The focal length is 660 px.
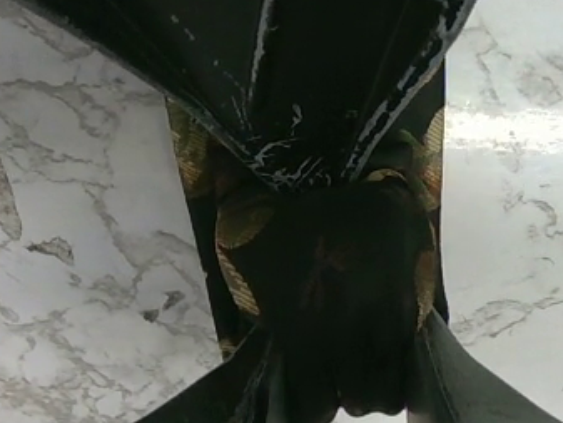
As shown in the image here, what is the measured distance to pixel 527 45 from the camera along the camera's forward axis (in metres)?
0.148

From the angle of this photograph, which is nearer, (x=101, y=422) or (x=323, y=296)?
(x=323, y=296)

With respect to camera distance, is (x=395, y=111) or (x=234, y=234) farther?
(x=234, y=234)

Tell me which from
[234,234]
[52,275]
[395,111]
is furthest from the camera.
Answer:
[52,275]

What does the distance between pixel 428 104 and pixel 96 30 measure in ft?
0.229

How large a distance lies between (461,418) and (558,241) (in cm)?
10.3

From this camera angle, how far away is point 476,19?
146mm

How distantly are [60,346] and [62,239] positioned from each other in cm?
3.2

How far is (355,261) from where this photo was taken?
0.392 feet

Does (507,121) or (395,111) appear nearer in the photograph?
(395,111)

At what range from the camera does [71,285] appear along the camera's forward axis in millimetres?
177

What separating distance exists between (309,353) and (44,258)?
0.280ft

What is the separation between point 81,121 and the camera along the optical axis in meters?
0.160

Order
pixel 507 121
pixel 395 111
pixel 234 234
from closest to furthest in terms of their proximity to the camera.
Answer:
pixel 395 111, pixel 234 234, pixel 507 121

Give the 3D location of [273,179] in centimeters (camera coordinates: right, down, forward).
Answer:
(-0.1, -0.6, 12.5)

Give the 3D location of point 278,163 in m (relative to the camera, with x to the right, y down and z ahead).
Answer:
(0.000, -0.009, 0.121)

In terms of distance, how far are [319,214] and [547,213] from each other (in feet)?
0.241

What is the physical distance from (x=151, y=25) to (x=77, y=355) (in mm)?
114

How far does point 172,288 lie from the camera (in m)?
0.176

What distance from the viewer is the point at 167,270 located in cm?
17.4

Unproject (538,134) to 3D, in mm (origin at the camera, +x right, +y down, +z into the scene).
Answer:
(63, -19, 156)

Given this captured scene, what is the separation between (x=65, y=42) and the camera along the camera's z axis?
0.153 m

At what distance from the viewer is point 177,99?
11.2cm
